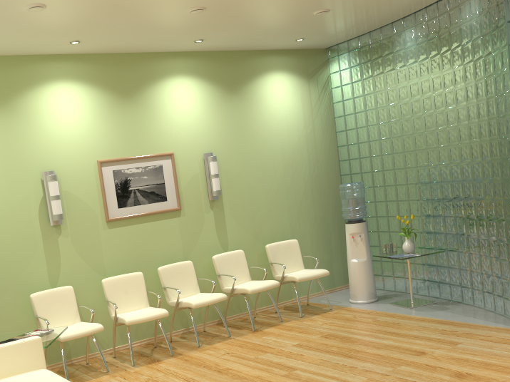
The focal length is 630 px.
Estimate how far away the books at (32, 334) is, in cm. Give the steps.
Edge pixels: (12, 337), (57, 336)
True span ≈ 41.2 cm
Span in pixels = sqrt((57 - 12)^2 + (337 - 336)^2) = 45 px
Distance from the camera = focal length * true span / span in pixels = 630 * 41.2 / 45 = 576.8 cm
